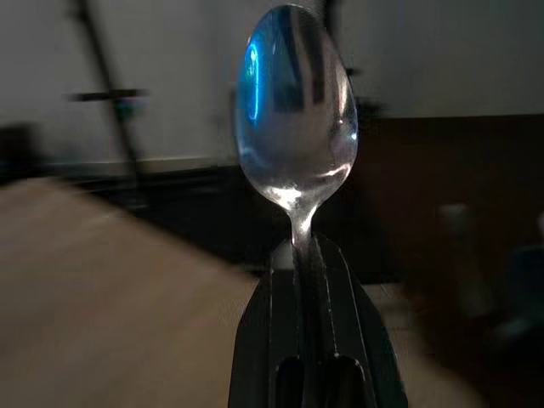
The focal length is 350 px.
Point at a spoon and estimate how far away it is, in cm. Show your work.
Pixel: (297, 127)
Edge pixels: (237, 138), (357, 138)
Apparent span = 357 - 237 = 120 px
Actual span ≈ 4.1 cm
Distance from the camera = focal length × actual span / apparent span = 350 × 4.1 / 120 = 12.0 cm
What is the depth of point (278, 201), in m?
0.12
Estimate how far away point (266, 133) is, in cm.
11.7
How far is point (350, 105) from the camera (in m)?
0.12
